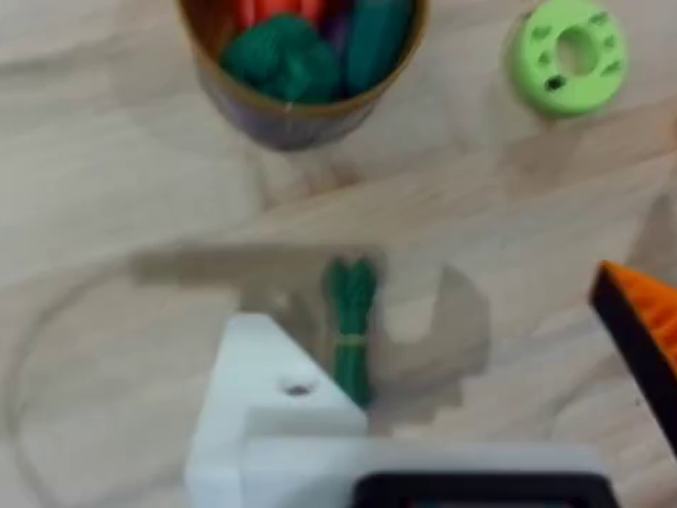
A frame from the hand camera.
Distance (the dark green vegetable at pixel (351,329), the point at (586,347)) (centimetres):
19.3
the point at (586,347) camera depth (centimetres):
39.4
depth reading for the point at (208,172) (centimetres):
35.8
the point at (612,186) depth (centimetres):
40.6
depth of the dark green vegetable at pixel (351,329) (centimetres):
34.2
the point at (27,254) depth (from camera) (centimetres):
33.8
